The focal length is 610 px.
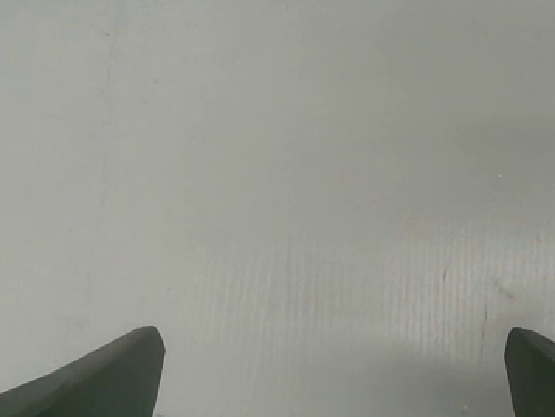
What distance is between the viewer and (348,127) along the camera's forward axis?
32.2 centimetres

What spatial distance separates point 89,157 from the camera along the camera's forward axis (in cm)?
37.9

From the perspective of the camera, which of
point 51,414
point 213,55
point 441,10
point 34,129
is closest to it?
point 51,414

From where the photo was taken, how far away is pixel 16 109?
16.03 inches

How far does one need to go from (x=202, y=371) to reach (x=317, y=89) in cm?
16.4

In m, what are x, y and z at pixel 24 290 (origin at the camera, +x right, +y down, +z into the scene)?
(-0.154, 0.051, 0.380)

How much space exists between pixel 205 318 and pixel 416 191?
0.132 m

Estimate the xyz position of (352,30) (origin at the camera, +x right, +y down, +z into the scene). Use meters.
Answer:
(0.041, -0.094, 0.331)

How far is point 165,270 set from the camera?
346mm

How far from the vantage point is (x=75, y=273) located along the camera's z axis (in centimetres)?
36.8

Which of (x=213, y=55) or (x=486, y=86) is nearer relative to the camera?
(x=486, y=86)

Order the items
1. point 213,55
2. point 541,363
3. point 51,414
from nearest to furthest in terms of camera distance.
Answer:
point 51,414 < point 541,363 < point 213,55

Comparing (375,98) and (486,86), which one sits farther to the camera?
(375,98)

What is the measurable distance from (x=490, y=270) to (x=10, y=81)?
12.68 inches

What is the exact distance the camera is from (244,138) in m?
0.343

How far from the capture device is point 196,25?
14.52 inches

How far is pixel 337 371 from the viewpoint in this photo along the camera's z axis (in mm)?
299

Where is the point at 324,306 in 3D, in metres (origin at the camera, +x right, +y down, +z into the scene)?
(0.024, 0.050, 0.307)

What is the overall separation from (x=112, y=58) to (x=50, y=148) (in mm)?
67

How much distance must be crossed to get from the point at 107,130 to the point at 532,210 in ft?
0.810

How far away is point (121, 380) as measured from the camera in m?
0.123

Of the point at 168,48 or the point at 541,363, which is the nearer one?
the point at 541,363

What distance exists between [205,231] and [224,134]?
0.056 metres
